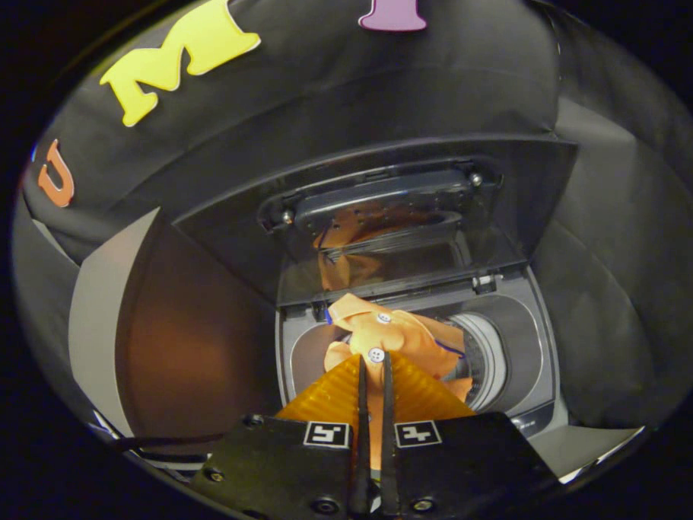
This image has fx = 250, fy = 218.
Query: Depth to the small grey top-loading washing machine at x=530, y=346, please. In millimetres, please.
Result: 228
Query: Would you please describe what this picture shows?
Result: A robot gripper holds an orange cloth item with buttons over an open, grey top-loading machine, with colourful letters on the dark backdrop behind it.
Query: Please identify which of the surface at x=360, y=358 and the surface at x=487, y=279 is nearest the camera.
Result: surface at x=360, y=358
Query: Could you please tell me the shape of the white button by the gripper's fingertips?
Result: The button is round.
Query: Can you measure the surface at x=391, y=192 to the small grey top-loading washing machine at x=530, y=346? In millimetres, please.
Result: 279
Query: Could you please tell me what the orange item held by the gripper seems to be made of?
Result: Soft fabric
